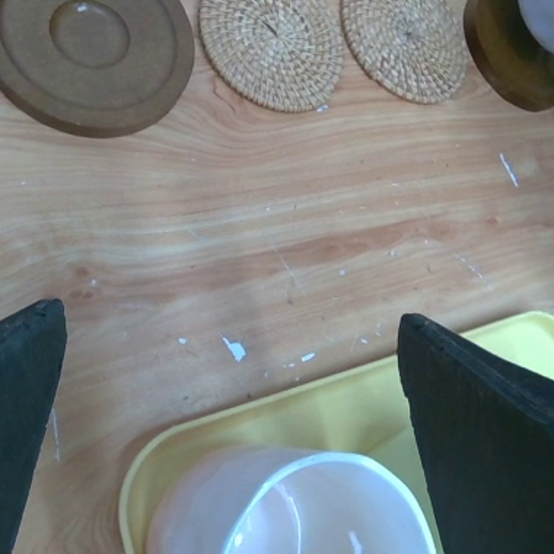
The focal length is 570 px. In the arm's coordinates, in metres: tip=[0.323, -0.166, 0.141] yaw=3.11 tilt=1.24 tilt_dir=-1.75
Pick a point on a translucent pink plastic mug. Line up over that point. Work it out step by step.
Translucent pink plastic mug: pixel (334, 543)
Where the gripper would land: (123, 373)
Error right in the picture ≈ 0.085 m
Error up in the picture ≈ -0.068 m
Picture right, in the arm's axes = (cos(yaw), sin(yaw)) = (cos(3.11), sin(3.11)) = (-1.000, 0.032)
Picture up, in the arm's axes = (-sin(yaw), cos(yaw)) = (-0.032, -1.000)
Move = error right × picture right + error up × picture up = 0.085 × (-1.000, 0.032) + (-0.068) × (-0.032, -1.000) = (-0.083, 0.071) m
Goal = tip + move = (0.323, -0.166) + (-0.083, 0.071) = (0.240, -0.095) m
Length of the move = √((-0.083)² + 0.071²) = 0.109 m
Already lined up (within 0.02 m)? 0.109 ≥ 0.02, so no
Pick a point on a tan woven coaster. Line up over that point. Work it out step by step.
Tan woven coaster: pixel (270, 32)
Where the gripper would land: (123, 373)
Error right in the picture ≈ 0.068 m
Error up in the picture ≈ 0.204 m
Picture right, in the arm's axes = (cos(yaw), sin(yaw)) = (cos(3.11), sin(3.11)) = (-1.000, 0.032)
Picture up, in the arm's axes = (-sin(yaw), cos(yaw)) = (-0.032, -1.000)
Move = error right × picture right + error up × picture up = 0.068 × (-1.000, 0.032) + 0.204 × (-0.032, -1.000) = (-0.075, -0.202) m
Goal = tip + move = (0.323, -0.166) + (-0.075, -0.202) = (0.248, -0.368) m
Length of the move = √((-0.075)² + (-0.202)²) = 0.215 m
Already lined up (within 0.02 m)? 0.215 ≥ 0.02, so no
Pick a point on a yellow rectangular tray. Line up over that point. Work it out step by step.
Yellow rectangular tray: pixel (350, 411)
Where the gripper would land: (123, 373)
Error right in the picture ≈ 0.122 m
Error up in the picture ≈ -0.011 m
Picture right, in the arm's axes = (cos(yaw), sin(yaw)) = (cos(3.11), sin(3.11)) = (-1.000, 0.032)
Picture up, in the arm's axes = (-sin(yaw), cos(yaw)) = (-0.032, -1.000)
Move = error right × picture right + error up × picture up = 0.122 × (-1.000, 0.032) + (-0.011) × (-0.032, -1.000) = (-0.122, 0.015) m
Goal = tip + move = (0.323, -0.166) + (-0.122, 0.015) = (0.201, -0.151) m
Length of the move = √((-0.122)² + 0.015²) = 0.123 m
Already lined up (within 0.02 m)? 0.123 ≥ 0.02, so no
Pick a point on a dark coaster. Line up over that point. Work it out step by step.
Dark coaster: pixel (85, 37)
Where the gripper would land: (123, 373)
Error right in the picture ≈ -0.037 m
Error up in the picture ≈ 0.165 m
Picture right, in the arm's axes = (cos(yaw), sin(yaw)) = (cos(3.11), sin(3.11)) = (-1.000, 0.032)
Picture up, in the arm's axes = (-sin(yaw), cos(yaw)) = (-0.032, -1.000)
Move = error right × picture right + error up × picture up = -0.037 × (-1.000, 0.032) + 0.165 × (-0.032, -1.000) = (0.032, -0.166) m
Goal = tip + move = (0.323, -0.166) + (0.032, -0.166) = (0.355, -0.332) m
Length of the move = √(0.032² + (-0.166)²) = 0.169 m
Already lined up (within 0.02 m)? 0.169 ≥ 0.02, so no
